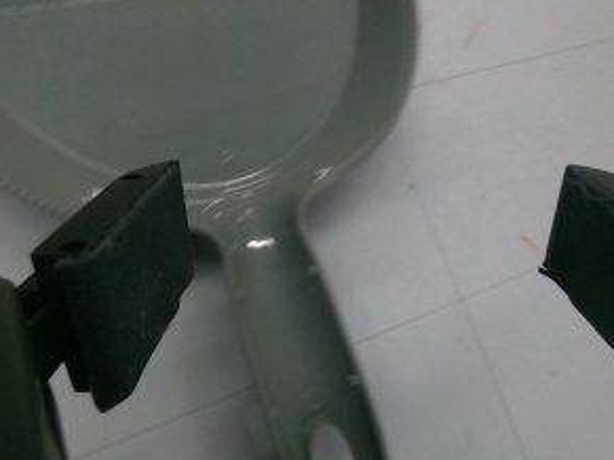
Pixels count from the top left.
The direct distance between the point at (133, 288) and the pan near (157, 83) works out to 124 millimetres.
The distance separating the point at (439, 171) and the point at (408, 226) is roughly 29 millimetres.
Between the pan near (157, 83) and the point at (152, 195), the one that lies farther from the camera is the pan near (157, 83).
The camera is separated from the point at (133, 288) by 79 millimetres.
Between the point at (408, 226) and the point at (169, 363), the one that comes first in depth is the point at (169, 363).
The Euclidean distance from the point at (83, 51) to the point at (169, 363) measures 121 millimetres.
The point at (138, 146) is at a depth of 173 millimetres.
